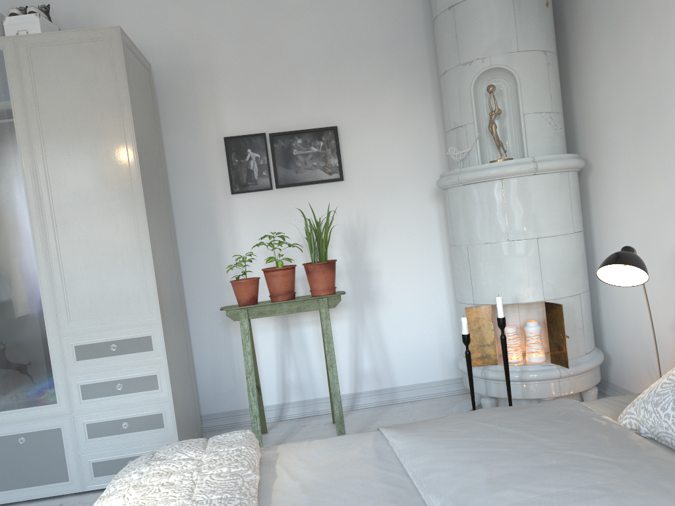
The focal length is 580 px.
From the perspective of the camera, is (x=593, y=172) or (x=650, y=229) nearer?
(x=650, y=229)

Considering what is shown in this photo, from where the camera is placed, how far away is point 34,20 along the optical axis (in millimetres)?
2837

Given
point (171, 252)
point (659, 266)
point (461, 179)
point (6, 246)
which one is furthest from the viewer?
point (6, 246)

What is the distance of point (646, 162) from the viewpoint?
267cm

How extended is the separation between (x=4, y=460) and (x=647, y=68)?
3453mm

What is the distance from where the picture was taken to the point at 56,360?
277 centimetres

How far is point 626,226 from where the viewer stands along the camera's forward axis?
289 centimetres

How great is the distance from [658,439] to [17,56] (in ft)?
9.57

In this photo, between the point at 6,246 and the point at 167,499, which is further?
the point at 6,246

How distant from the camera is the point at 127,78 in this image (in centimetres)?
274

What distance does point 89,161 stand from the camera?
8.99 ft

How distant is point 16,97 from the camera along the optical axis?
8.85 feet

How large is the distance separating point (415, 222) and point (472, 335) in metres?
0.89

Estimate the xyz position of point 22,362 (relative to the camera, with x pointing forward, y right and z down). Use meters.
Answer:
(5.06, -2.72, 0.85)

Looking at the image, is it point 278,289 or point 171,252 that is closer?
point 278,289

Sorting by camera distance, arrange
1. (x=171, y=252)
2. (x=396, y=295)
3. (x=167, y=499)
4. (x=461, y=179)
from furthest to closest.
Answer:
(x=396, y=295), (x=171, y=252), (x=461, y=179), (x=167, y=499)

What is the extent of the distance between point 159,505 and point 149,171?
2.12 meters

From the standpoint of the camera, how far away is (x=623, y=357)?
306cm

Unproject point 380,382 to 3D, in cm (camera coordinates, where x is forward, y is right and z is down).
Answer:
(366, 27, 74)

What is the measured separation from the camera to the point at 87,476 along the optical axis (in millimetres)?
2805

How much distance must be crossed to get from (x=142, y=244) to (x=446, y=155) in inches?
75.0

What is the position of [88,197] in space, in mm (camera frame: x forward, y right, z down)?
(2747, -1170, -309)

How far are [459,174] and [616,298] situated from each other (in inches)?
41.6
